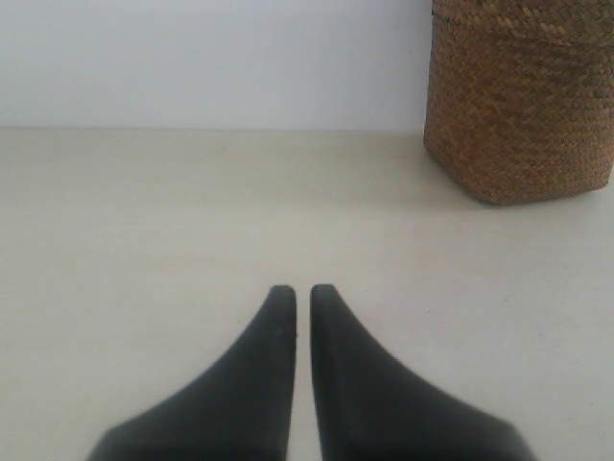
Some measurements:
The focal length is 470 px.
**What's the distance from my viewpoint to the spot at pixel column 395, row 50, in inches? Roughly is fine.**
24 in

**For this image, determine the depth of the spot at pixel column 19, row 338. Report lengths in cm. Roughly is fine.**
35 cm

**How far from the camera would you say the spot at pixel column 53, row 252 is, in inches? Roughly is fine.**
17 in

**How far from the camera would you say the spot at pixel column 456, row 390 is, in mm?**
318 mm

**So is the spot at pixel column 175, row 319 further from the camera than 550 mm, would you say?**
no

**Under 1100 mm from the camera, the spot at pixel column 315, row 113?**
yes

